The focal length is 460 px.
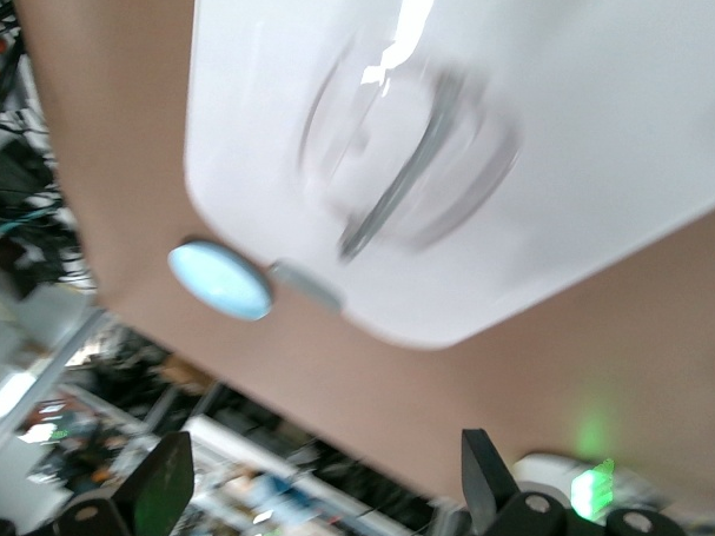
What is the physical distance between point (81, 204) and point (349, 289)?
66.0cm

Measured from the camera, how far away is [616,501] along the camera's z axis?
720 mm

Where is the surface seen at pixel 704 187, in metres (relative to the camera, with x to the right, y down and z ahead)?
(0.137, -0.032, 0.178)

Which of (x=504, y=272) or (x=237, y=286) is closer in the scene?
(x=504, y=272)

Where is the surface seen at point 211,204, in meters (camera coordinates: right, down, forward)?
(-0.104, -0.045, 0.325)

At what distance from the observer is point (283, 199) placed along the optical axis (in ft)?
0.948

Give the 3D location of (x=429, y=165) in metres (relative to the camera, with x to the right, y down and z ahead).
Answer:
(0.035, -0.050, 0.221)

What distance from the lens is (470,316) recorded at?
0.305m

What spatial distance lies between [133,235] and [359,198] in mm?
660

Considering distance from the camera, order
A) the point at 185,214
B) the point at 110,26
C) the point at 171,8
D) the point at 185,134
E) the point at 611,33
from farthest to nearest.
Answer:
1. the point at 185,214
2. the point at 185,134
3. the point at 110,26
4. the point at 171,8
5. the point at 611,33

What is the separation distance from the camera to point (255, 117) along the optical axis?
0.245m

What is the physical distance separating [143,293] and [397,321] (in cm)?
82.2

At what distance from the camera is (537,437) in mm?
730

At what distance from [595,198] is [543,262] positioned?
50mm

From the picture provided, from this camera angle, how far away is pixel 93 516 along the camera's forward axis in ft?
0.332

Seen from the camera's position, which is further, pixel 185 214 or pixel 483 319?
pixel 185 214

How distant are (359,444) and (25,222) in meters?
0.902

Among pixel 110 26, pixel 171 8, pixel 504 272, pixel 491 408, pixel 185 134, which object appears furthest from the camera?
pixel 491 408

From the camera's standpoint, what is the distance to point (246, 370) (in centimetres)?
110.5

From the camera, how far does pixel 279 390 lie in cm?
112.2

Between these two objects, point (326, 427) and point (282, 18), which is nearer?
point (282, 18)

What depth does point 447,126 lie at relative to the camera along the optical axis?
20.1 centimetres

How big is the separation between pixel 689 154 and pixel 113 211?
0.787 meters
